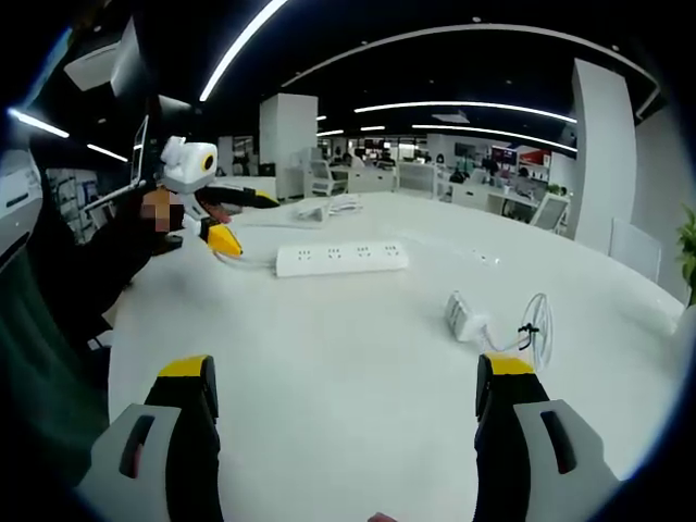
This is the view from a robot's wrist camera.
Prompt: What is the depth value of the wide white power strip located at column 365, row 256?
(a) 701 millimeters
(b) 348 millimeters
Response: b

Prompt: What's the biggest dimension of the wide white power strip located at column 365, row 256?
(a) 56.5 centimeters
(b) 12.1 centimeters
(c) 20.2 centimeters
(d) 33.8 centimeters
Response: c

